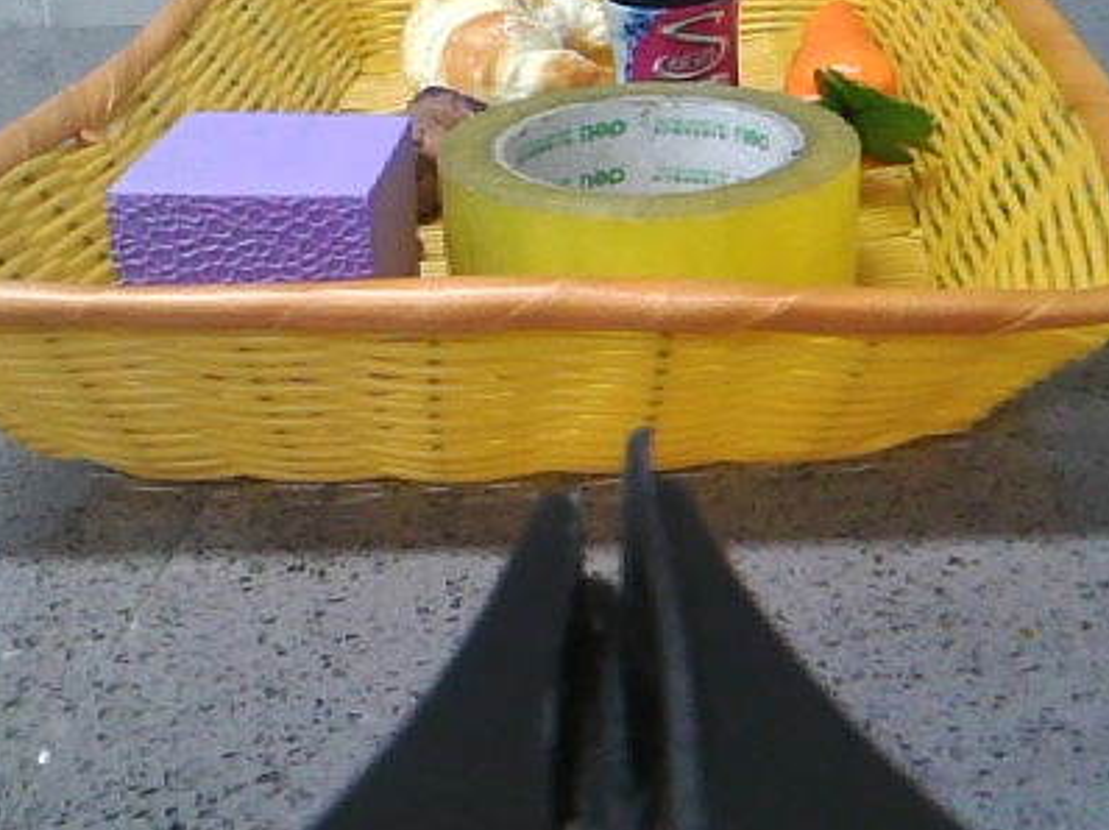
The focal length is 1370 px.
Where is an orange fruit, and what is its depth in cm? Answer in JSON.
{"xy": [848, 45], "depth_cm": 48.1}
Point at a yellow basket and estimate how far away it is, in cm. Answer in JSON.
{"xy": [514, 341], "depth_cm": 27.3}
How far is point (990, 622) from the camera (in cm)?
26.1
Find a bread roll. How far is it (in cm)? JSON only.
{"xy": [505, 34], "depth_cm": 50.5}
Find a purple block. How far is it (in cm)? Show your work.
Position in the image: (266, 201)
Opposite edges: (110, 199), (410, 199)
Size in the image = 410 − 110 = 300 px
Real size ≈ 7.1 cm
Depth = focal length × real size / size in the image = 1370 × 7.1 / 300 = 32.4 cm
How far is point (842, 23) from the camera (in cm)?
51.7
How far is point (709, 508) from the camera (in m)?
0.302
